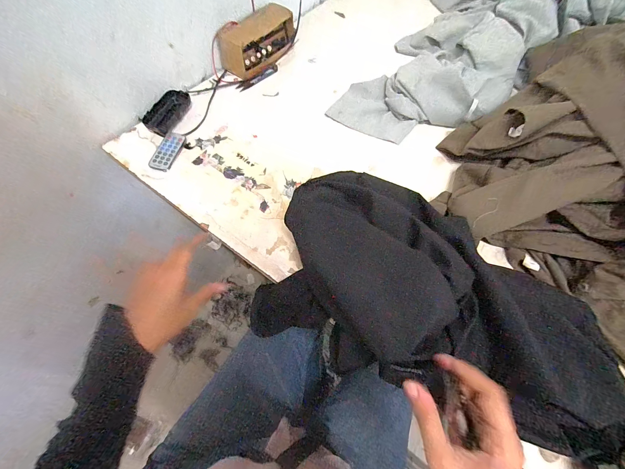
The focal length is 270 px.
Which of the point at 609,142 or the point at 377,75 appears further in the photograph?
the point at 377,75

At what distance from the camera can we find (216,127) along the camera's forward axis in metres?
0.537

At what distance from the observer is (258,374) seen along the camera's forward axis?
0.487 metres

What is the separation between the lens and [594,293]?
34.4cm

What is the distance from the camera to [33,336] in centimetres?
58.1

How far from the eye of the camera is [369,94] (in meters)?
0.576

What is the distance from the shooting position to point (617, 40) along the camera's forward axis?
0.411 metres

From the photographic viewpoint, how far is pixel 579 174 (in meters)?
0.367

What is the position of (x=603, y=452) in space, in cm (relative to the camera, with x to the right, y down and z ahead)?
(28.8, 21.5, 26.4)

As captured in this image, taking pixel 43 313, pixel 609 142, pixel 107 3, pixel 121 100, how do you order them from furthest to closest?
pixel 43 313, pixel 121 100, pixel 107 3, pixel 609 142

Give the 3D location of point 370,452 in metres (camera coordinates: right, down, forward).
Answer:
(0.095, 0.356, 0.436)

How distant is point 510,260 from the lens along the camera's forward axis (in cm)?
41.8

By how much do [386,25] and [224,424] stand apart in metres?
0.976

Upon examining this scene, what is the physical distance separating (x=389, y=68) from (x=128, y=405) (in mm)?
759

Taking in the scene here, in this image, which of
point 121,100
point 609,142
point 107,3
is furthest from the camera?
point 121,100

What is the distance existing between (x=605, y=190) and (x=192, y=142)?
25.81 inches

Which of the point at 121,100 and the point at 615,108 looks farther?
the point at 121,100

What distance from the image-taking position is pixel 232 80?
59.4 centimetres

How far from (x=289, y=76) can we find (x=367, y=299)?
524 mm

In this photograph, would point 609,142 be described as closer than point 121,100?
Yes

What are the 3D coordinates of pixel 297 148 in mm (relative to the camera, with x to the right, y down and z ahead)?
(-29, -169, 520)

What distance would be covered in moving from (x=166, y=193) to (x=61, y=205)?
22.3 centimetres

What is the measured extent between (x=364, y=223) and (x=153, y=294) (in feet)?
0.915
